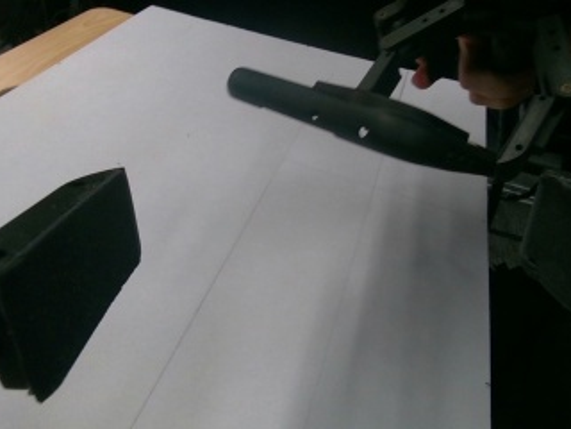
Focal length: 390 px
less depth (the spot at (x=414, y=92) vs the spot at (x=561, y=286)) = The spot at (x=561, y=286)
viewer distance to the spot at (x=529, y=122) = 17.1 cm
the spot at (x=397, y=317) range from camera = 27.7 cm
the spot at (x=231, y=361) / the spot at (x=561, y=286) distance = 21.0 cm
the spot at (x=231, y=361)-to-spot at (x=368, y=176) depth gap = 12.9 cm
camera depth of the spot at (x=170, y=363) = 24.5 cm
